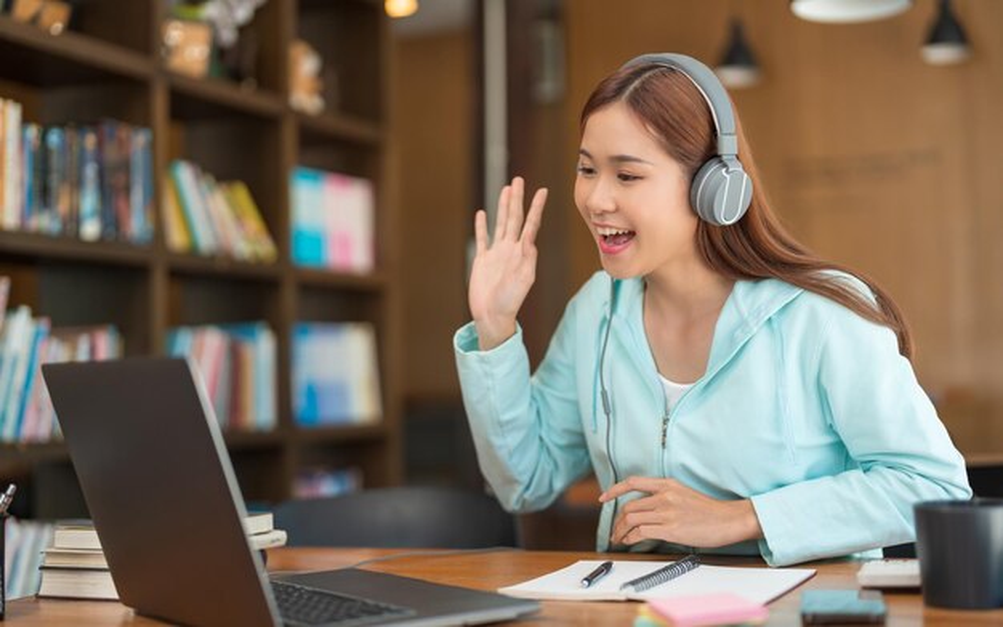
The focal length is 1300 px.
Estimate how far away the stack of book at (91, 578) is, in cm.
149.7
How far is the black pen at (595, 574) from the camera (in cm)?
143.4
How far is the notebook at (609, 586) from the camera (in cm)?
138.8
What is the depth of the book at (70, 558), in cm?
149.4
